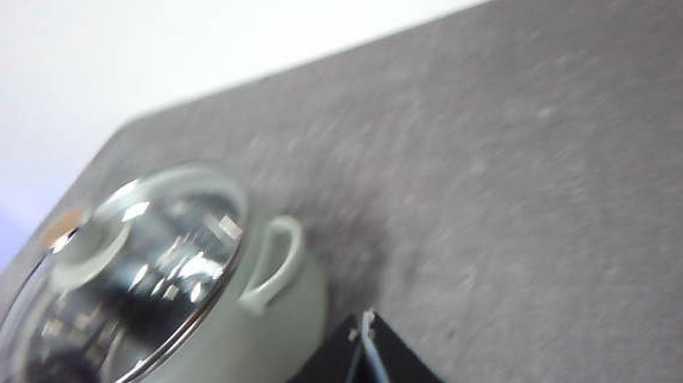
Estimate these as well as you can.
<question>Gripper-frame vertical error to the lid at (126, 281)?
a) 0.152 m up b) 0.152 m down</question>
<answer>b</answer>
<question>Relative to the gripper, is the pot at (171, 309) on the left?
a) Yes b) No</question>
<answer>a</answer>
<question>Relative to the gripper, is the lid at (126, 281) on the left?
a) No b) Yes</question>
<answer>b</answer>
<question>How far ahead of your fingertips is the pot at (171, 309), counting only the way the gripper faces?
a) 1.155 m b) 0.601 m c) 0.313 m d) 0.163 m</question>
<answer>c</answer>
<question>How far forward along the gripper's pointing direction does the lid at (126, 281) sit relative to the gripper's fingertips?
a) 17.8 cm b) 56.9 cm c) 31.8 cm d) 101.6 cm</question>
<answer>c</answer>
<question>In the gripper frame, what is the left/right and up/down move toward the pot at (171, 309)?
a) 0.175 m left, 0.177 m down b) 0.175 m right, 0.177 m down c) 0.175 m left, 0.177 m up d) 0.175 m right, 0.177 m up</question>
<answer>a</answer>
